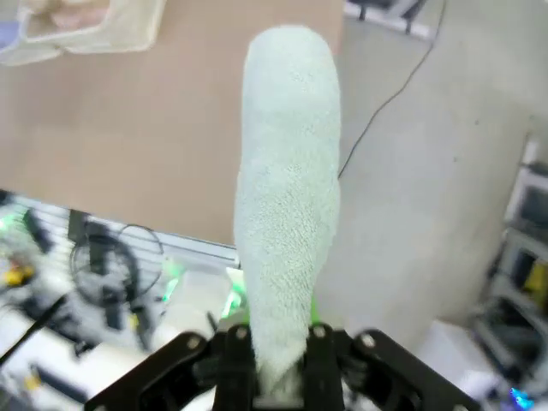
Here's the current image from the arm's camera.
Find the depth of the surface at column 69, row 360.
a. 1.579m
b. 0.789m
b
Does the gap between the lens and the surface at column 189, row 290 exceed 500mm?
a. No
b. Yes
b
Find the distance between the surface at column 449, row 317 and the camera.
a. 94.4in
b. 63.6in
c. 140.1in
b
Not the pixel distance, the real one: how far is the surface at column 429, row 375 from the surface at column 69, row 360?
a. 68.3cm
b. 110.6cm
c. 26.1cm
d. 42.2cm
b
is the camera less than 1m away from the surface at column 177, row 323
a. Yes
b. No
a
